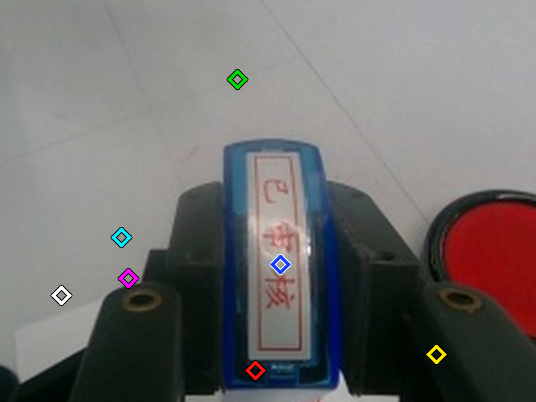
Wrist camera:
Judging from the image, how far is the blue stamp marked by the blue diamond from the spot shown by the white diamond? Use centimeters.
15.2
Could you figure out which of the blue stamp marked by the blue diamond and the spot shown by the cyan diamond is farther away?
spot shown by the cyan diamond
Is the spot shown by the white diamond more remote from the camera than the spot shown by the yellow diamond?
yes
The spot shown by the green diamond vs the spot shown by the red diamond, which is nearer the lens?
spot shown by the red diamond
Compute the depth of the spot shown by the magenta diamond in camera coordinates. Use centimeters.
20.8
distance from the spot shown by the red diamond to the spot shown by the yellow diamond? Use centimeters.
3.2
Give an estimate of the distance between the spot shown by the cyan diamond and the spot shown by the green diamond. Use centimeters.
11.2
